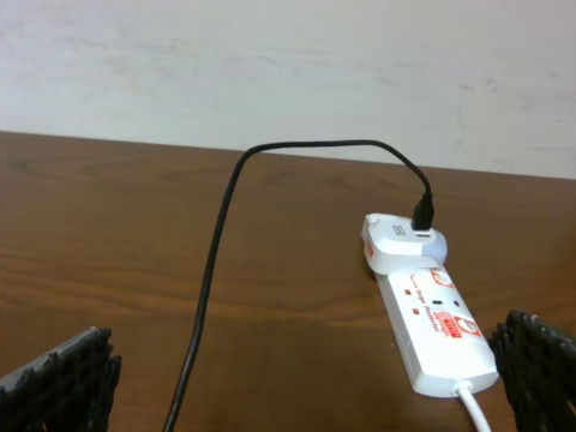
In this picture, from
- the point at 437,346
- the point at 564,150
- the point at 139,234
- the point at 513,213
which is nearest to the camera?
the point at 437,346

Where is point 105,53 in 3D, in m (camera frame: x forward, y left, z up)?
(0.538, 0.254, 0.226)

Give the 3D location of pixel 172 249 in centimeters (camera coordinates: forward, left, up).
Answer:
(39.1, 11.6, -3.3)

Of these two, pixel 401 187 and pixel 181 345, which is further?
pixel 401 187

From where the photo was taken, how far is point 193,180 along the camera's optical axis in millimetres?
517

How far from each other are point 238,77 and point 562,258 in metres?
0.474

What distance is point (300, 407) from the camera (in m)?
0.259

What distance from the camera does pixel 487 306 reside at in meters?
0.360

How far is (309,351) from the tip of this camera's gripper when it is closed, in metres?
0.216

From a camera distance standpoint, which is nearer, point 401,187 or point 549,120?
point 401,187

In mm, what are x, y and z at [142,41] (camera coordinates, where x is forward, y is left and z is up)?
(533, 200, 240)

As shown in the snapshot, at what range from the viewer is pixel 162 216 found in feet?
1.444

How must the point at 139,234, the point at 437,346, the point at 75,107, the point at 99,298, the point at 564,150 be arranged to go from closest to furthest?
the point at 437,346, the point at 99,298, the point at 139,234, the point at 75,107, the point at 564,150

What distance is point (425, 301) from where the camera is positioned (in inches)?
12.62

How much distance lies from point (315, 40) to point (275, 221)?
26.7 centimetres

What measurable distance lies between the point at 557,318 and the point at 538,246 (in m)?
0.127

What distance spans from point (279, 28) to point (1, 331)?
46.2cm

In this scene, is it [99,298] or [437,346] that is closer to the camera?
[437,346]

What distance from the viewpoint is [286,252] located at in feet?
1.323

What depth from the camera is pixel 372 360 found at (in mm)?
296

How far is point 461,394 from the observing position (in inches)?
10.40

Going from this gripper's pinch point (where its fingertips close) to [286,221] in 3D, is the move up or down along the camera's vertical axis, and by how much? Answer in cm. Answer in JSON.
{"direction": "up", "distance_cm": 2.8}

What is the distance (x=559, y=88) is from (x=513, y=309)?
1.283 ft

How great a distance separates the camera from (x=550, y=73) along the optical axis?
55.7cm

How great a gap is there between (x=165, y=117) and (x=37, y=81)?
0.181 meters

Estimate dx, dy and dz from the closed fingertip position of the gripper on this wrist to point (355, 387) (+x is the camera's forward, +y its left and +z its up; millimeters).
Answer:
(180, -47, -87)

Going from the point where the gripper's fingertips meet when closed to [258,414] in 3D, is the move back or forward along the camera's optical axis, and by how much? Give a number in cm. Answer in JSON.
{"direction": "forward", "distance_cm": 15.8}
